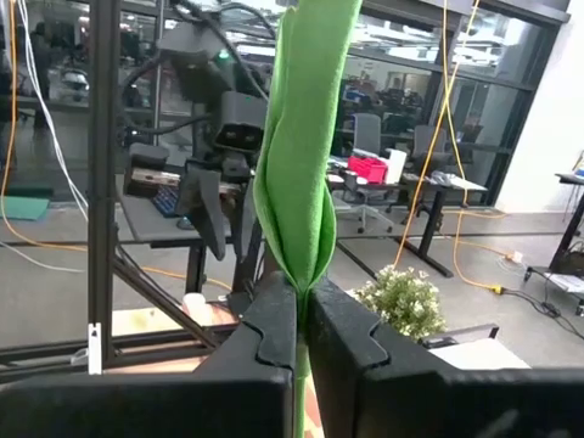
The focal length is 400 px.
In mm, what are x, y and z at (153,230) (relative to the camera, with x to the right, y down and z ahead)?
(-420, 35, 1172)

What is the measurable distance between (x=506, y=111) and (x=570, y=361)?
3.461 metres

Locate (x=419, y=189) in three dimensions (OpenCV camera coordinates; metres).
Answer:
(0.908, -0.214, 2.890)

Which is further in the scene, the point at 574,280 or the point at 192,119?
the point at 574,280

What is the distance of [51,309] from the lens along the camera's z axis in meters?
2.023

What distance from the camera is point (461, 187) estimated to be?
9.941ft

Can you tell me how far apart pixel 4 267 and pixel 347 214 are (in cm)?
300.8

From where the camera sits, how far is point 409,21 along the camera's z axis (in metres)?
3.969

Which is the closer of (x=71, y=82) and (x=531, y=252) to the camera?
(x=71, y=82)

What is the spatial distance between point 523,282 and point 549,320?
52.6cm

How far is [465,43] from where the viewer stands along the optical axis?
14.386 feet

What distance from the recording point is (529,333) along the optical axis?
2.703 m

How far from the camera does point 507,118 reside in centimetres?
504.4

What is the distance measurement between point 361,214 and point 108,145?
12.019 ft

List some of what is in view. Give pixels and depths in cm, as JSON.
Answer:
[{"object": "long green leafy flower stem", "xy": [297, 146], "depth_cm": 9.5}]

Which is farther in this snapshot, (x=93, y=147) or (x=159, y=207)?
(x=159, y=207)

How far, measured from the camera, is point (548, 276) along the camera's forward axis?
3.293 m

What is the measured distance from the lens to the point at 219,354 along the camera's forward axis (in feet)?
0.204
